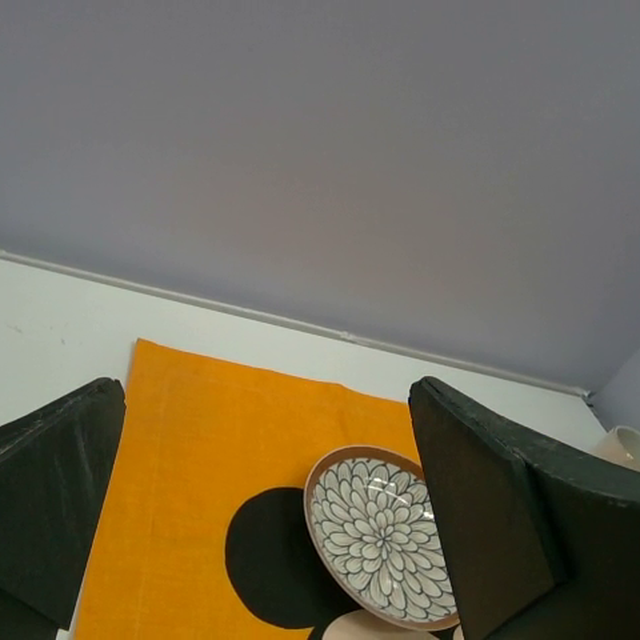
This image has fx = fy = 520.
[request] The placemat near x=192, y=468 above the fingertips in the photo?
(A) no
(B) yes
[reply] A
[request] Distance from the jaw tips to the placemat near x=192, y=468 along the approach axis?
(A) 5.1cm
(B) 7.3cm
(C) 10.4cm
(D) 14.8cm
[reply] D
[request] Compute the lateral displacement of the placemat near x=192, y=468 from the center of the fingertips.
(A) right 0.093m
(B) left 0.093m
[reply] B
